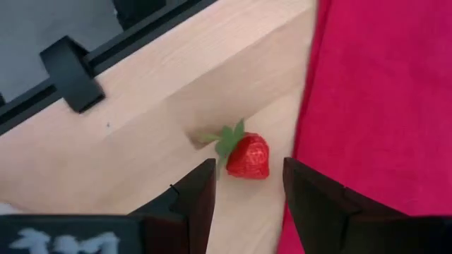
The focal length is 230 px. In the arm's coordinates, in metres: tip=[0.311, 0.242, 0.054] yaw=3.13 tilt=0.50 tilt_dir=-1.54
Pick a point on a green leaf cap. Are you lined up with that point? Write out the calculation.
Green leaf cap: at (225, 143)
Where the gripper would land: (245, 165)
Offset right in the image ~ -0.012 m
Offset up in the image ~ 0.015 m
Image right, in the arm's axes = (cos(yaw), sin(yaw)) = (cos(3.13), sin(3.13)) = (-1.000, 0.012)
Image up, in the arm's axes = (-sin(yaw), cos(yaw)) = (-0.012, -1.000)
Move = offset right * image right + offset up * image up = -0.012 * (-1.000, 0.012) + 0.015 * (-0.012, -1.000) = (0.012, -0.015) m
Target = tip + move = (0.311, 0.242) + (0.012, -0.015) = (0.323, 0.227) m
Distance to move = sqrt(0.012**2 + (-0.015)**2) = 0.019 m
Lined up (within 0.02 m)? 0.019 < 0.02, so yes
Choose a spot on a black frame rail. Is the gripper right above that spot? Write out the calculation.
Black frame rail: at (134, 41)
Where the gripper would land: (245, 165)
Offset right in the image ~ -0.082 m
Offset up in the image ~ 0.094 m
Image right, in the arm's axes = (cos(yaw), sin(yaw)) = (cos(3.13), sin(3.13)) = (-1.000, 0.012)
Image up, in the arm's axes = (-sin(yaw), cos(yaw)) = (-0.012, -1.000)
Move = offset right * image right + offset up * image up = -0.082 * (-1.000, 0.012) + 0.094 * (-0.012, -1.000) = (0.081, -0.095) m
Target = tip + move = (0.311, 0.242) + (0.081, -0.095) = (0.392, 0.147) m
Distance to move = sqrt(0.081**2 + (-0.095)**2) = 0.125 m
Lined up (within 0.02 m)? 0.125 >= 0.02, so no
